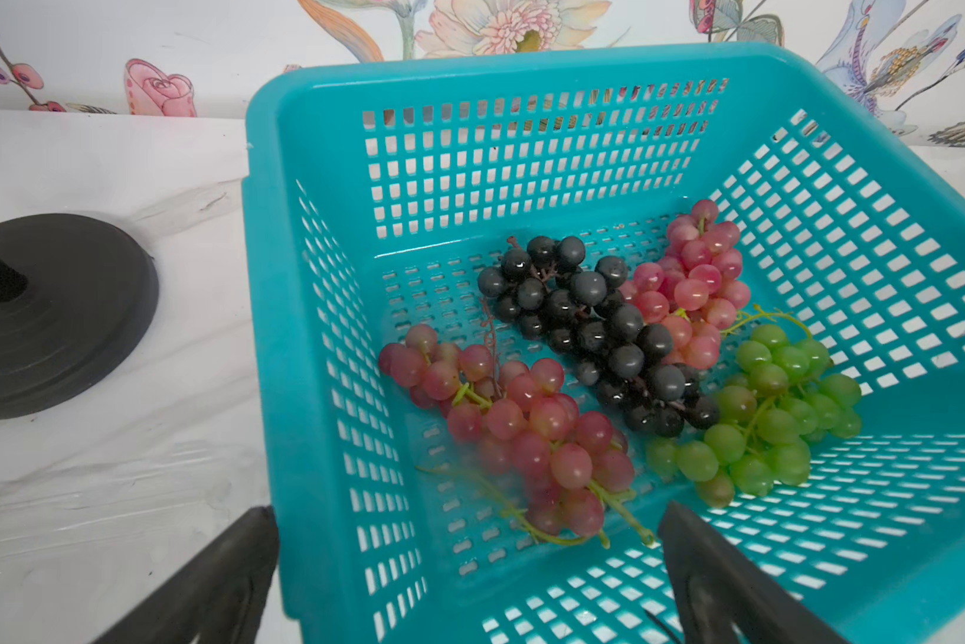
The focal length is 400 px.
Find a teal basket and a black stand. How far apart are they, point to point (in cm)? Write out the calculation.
Teal basket: at (415, 160), depth: about 21.2 cm
Black stand: at (33, 298), depth: about 20.3 cm
Difference in the image plane: about 20.6 cm
Depth difference = 21.2 - 20.3 = 0.9 cm
Straight-line distance = sqrt(difference in the image plane^2 + depth difference^2) = sqrt(20.6^2 + 0.9^2) = 20.6 cm
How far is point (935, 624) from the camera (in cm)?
10.5
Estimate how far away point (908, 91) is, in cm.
39.4
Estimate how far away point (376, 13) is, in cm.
27.2
